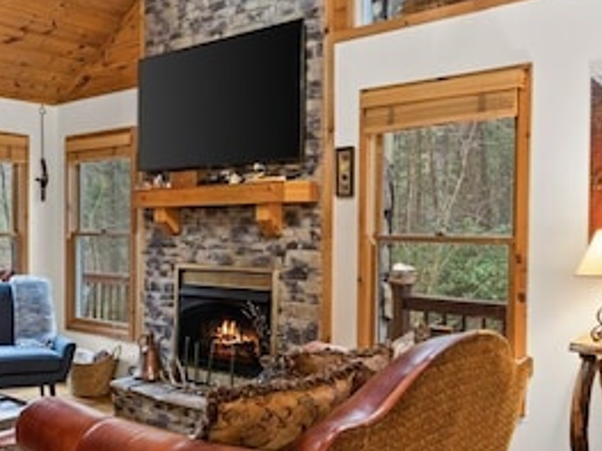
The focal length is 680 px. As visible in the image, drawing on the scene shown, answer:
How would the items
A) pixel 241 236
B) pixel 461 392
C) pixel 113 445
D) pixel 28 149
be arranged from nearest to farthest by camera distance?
pixel 113 445 < pixel 461 392 < pixel 241 236 < pixel 28 149

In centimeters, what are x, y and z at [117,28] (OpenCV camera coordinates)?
(-161, -173, 572)

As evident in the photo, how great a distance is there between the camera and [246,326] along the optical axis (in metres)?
4.95

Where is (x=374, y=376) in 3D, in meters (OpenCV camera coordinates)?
(0.23, 0.49, 2.29)

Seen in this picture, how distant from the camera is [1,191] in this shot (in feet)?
19.2

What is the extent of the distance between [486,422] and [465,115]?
188 cm

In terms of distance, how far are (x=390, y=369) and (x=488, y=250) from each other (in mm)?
2043

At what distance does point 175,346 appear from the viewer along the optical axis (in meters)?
5.24

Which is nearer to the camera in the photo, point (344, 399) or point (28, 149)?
point (344, 399)

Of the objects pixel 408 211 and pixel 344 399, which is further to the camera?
pixel 408 211

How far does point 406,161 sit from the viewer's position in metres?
4.38

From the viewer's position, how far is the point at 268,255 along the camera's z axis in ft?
15.7

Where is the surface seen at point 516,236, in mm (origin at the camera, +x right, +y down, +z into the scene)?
(1108, 58, 3843)

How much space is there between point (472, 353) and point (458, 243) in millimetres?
1778

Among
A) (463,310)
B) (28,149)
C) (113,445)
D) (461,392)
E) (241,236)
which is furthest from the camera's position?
(28,149)

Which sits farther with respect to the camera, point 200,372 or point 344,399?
point 200,372

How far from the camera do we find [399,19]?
4.19m

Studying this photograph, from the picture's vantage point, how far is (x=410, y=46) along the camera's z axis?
13.7ft

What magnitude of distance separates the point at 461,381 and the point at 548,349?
1.57 meters

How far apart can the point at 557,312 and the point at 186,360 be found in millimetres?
2708

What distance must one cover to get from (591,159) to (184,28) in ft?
10.3

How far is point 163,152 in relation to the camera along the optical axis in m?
5.17

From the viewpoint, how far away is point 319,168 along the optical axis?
4554mm
